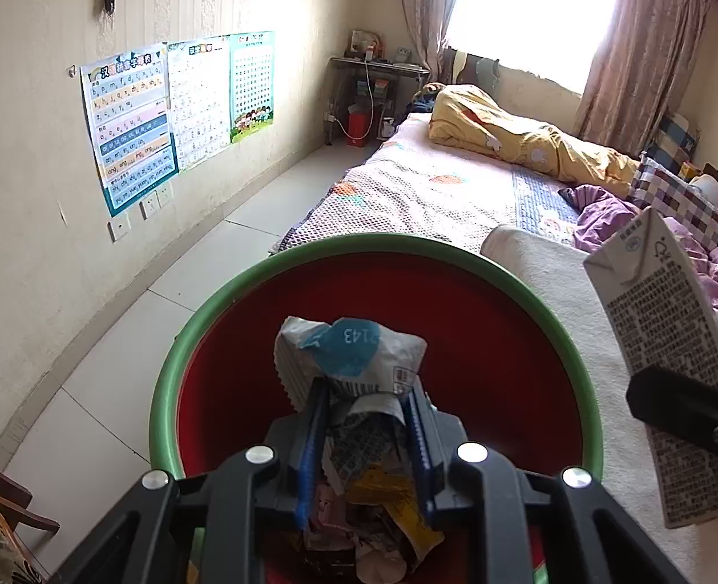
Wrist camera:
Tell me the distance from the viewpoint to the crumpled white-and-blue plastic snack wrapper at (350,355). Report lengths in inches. 3.8 in from the camera.
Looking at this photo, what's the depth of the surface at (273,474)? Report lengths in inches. About 2.8 in from the camera.
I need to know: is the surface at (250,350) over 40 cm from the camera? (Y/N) N
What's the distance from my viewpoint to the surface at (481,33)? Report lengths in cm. The surface at (481,33) sits about 194.9 cm away.
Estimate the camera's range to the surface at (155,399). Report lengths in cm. 12.2 cm.
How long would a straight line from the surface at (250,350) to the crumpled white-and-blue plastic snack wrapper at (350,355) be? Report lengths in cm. About 12.6 cm, straight-line.
